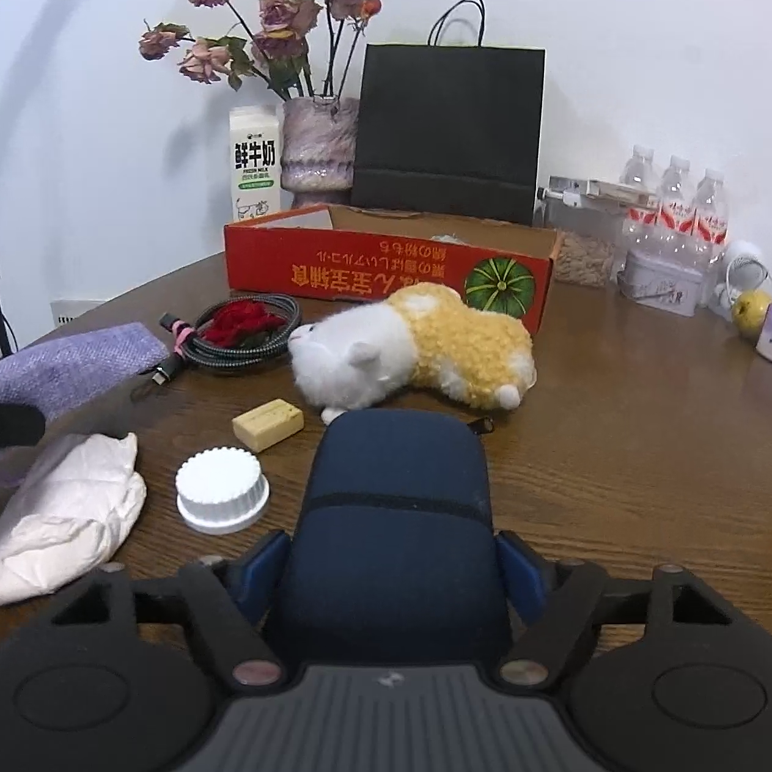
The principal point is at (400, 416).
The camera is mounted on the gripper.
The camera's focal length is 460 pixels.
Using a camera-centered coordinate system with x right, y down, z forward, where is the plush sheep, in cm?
(1.5, -5.2, 24.2)
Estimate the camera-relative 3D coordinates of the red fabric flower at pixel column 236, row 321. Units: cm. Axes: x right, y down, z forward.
(-10.3, -7.4, 28.2)
